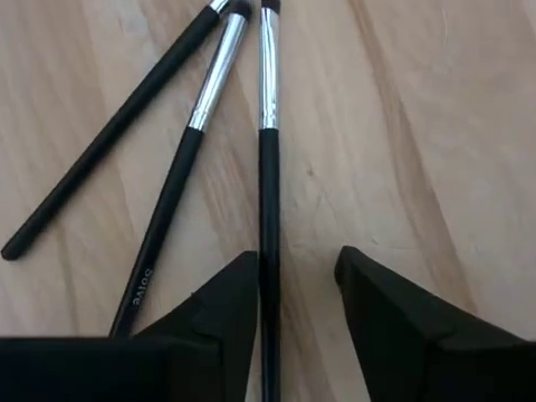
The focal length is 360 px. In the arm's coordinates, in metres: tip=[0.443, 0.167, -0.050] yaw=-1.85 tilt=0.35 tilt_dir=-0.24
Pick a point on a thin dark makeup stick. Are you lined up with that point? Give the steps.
Thin dark makeup stick: pixel (230, 49)
Where the gripper would land: (295, 260)
Error right in the image ≈ -0.021 m
Error up in the image ≈ 0.069 m
Image right, in the arm's axes = (cos(yaw), sin(yaw)) = (cos(-1.85), sin(-1.85)) = (-0.276, -0.961)
Image up, in the arm's axes = (-sin(yaw), cos(yaw)) = (0.961, -0.276)
Move = error right × image right + error up × image up = -0.021 × (-0.276, -0.961) + 0.069 × (0.961, -0.276) = (0.072, 0.001) m
New position = tip + move = (0.443, 0.167) + (0.072, 0.001) = (0.515, 0.168) m
Distance to move = √(0.072² + 0.001²) = 0.072 m
Lined up (within 0.02 m)? 0.072 ≥ 0.02, so no
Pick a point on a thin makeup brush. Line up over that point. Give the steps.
Thin makeup brush: pixel (269, 169)
Where the gripper would land: (295, 260)
Error right in the image ≈ -0.009 m
Error up in the image ≈ 0.030 m
Image right, in the arm's axes = (cos(yaw), sin(yaw)) = (cos(-1.85), sin(-1.85)) = (-0.276, -0.961)
Image up, in the arm's axes = (-sin(yaw), cos(yaw)) = (0.961, -0.276)
Move = error right × image right + error up × image up = -0.009 × (-0.276, -0.961) + 0.030 × (0.961, -0.276) = (0.031, 0.000) m
New position = tip + move = (0.443, 0.167) + (0.031, 0.000) = (0.474, 0.167) m
Distance to move = √(0.031² + 0.000²) = 0.031 m
Lined up before moving (within 0.02 m)? 0.031 ≥ 0.02, so no
